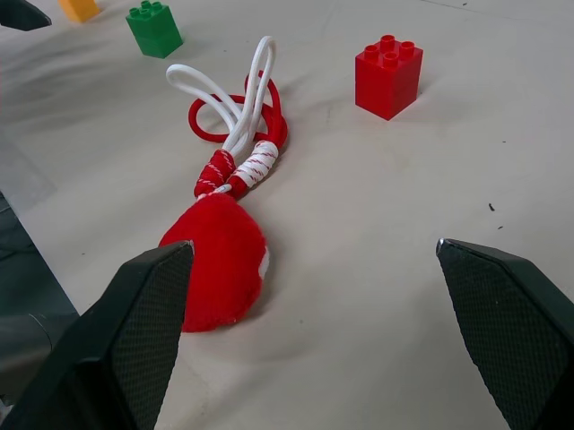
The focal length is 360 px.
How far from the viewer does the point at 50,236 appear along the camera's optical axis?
0.219 m

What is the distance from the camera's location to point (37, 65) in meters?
0.389

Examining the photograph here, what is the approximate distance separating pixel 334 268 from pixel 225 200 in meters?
0.062

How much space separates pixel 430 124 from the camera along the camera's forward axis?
21.6cm

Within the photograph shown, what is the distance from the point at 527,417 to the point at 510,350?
0.46 inches

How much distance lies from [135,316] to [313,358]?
3.82 inches

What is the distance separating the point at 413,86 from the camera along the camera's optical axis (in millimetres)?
227

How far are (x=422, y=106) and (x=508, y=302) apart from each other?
184 mm

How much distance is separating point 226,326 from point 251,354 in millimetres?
17

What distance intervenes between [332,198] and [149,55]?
27.8 cm

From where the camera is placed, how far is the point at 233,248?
15.4 cm

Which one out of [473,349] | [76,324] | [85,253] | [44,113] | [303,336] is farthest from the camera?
[44,113]

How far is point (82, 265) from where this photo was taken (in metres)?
0.199

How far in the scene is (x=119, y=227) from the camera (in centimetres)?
21.1

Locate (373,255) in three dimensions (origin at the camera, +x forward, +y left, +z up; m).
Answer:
(0.165, -0.042, -0.019)

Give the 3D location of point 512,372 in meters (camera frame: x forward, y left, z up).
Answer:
(0.070, -0.046, -0.032)

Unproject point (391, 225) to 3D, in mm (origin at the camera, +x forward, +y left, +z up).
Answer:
(174, -53, -5)

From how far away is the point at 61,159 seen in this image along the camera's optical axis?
0.272m

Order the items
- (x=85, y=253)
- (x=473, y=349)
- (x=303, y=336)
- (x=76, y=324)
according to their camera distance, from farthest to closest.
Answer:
(x=85, y=253), (x=303, y=336), (x=473, y=349), (x=76, y=324)

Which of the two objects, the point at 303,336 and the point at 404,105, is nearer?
the point at 303,336

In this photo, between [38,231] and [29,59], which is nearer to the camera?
[38,231]

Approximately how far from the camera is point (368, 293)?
15.3cm
